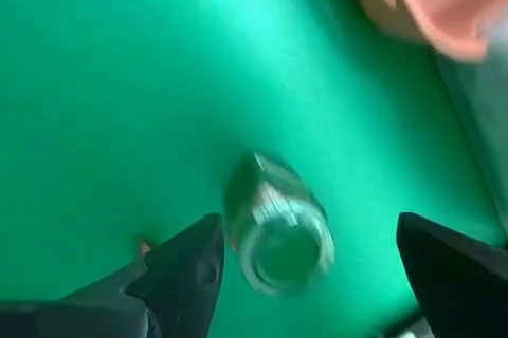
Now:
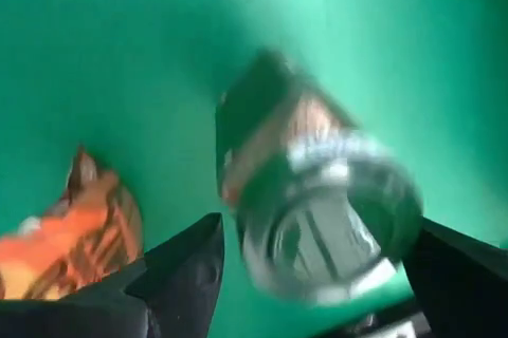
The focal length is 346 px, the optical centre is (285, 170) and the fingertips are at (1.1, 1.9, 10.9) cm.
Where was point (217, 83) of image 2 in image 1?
[222, 176]
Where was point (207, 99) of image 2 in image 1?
[217, 188]
